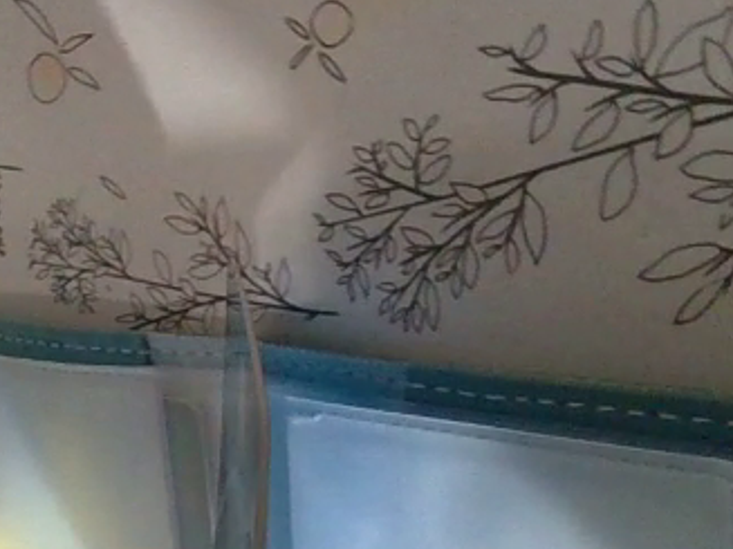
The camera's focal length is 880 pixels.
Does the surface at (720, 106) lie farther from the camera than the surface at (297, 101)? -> no
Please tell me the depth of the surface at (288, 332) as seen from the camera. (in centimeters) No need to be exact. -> The surface at (288, 332) sits about 12 cm away.
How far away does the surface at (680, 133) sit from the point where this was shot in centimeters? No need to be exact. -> It's 9 cm away.
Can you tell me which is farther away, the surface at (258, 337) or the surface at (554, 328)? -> Farther: the surface at (258, 337)
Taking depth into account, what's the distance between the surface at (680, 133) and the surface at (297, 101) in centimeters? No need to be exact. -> 5 cm or so.
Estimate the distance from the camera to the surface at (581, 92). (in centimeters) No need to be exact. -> Maybe 10 cm.
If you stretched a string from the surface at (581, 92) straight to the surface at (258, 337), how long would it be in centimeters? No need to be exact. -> Approximately 5 cm.
